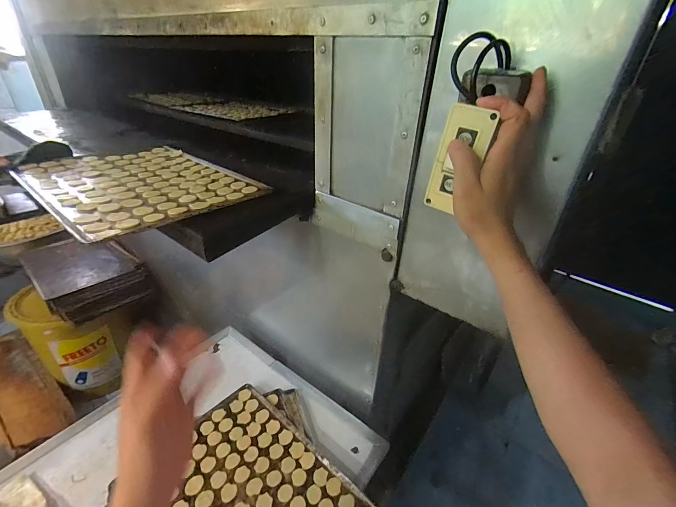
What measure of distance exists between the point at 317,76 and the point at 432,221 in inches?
12.27

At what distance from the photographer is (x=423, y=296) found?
0.590 metres

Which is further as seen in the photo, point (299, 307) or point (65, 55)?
point (65, 55)

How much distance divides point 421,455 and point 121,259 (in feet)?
5.411

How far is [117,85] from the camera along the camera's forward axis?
1.496 m

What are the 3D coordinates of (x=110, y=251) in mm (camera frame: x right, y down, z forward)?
(-1122, -9, 1586)

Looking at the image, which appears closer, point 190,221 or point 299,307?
point 190,221

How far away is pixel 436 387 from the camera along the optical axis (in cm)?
142.8

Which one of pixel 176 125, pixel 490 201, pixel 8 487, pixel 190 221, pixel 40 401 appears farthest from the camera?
pixel 40 401

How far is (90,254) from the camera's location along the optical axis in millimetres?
1539

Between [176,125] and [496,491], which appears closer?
[176,125]

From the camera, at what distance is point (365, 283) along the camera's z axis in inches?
27.16

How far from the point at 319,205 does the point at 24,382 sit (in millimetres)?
1850

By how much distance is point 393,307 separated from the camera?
4.671 feet

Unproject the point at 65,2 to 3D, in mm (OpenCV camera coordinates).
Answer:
(-886, -817, 1045)

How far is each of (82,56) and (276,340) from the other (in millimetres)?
1455

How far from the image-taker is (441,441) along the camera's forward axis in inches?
55.75

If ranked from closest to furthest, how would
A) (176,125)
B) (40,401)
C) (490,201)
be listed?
(490,201) → (176,125) → (40,401)

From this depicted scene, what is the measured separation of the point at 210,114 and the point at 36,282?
40.10 inches

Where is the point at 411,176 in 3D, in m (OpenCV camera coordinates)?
(0.116, -0.122, 0.510)

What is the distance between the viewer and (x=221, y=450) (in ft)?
2.328

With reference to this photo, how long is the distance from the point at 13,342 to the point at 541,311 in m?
2.328

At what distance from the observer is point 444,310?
22.57 inches
